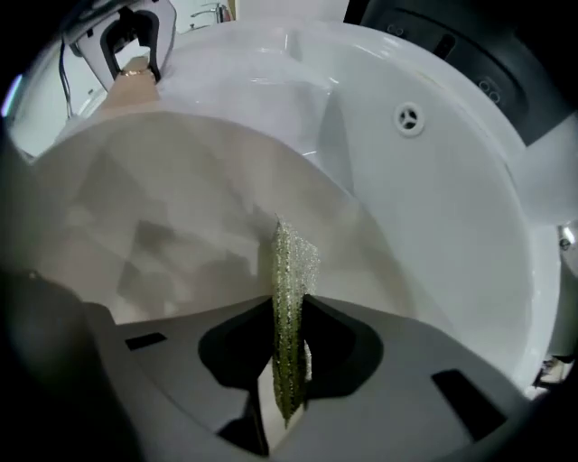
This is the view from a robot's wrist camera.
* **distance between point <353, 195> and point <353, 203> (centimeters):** 1.7
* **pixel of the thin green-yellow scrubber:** <292, 307>
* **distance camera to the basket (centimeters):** not found
